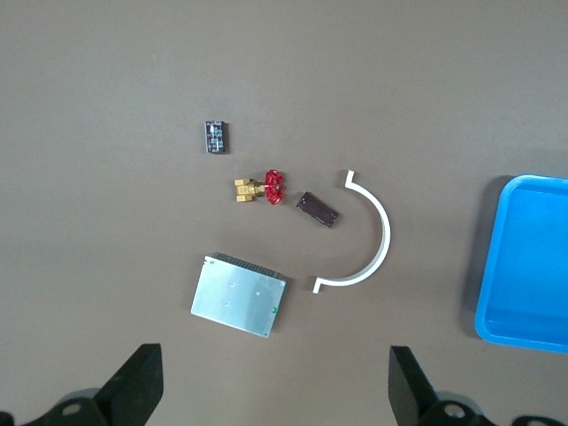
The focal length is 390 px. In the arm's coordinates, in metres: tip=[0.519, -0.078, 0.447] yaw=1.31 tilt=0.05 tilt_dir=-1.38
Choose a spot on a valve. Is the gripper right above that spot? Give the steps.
Valve: pixel (249, 189)
Going straight down, the gripper lands at: (307, 228)
Gap right in the image ≈ -0.086 m
Gap up in the image ≈ 0.063 m
Image right, in the arm's axes = (cos(yaw), sin(yaw)) = (cos(1.31), sin(1.31)) = (0.258, 0.966)
Image up, in the arm's axes = (-sin(yaw), cos(yaw)) = (-0.966, 0.258)
Move = gap right × image right + gap up × image up = -0.086 × (0.258, 0.966) + 0.063 × (-0.966, 0.258) = (-0.083, -0.067) m
New position = tip + move = (0.519, -0.078) + (-0.083, -0.067) = (0.436, -0.145) m
Distance to move = √((-0.083)² + (-0.067)²) = 0.107 m
Lined up (within 0.02 m)? 0.107 ≥ 0.02, so no
